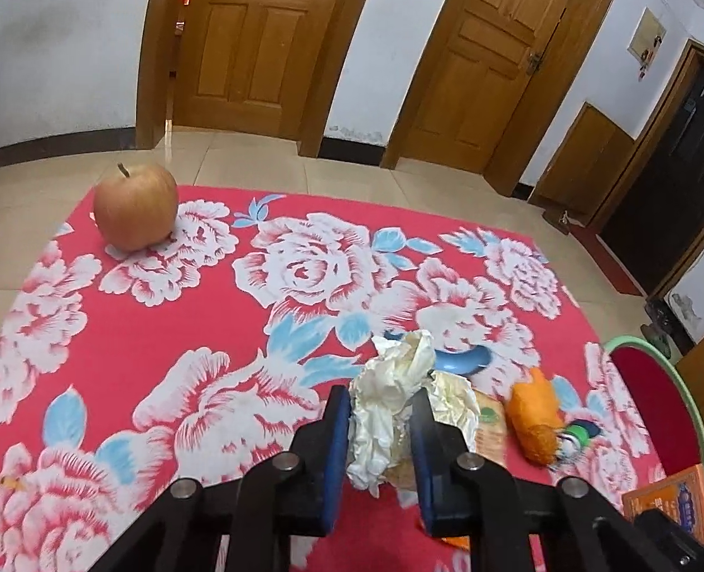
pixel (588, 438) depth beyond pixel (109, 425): 4 cm
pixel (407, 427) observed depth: 10 cm
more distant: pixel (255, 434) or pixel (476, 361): pixel (476, 361)
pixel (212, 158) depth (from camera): 148 cm
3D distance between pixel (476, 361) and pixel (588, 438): 11 cm
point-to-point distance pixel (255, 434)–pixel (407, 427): 10 cm
